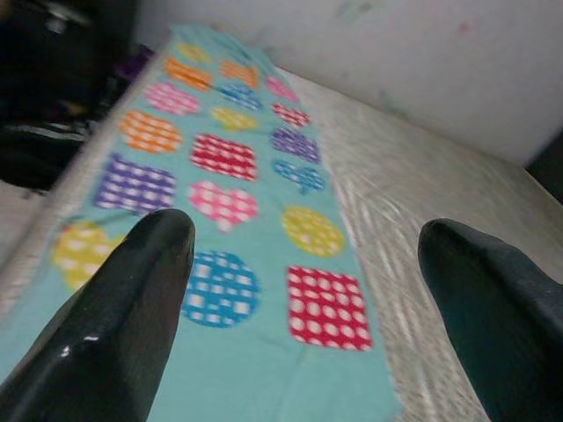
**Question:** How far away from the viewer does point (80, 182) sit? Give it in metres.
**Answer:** 0.524m.

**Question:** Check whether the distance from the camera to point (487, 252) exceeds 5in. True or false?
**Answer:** False.

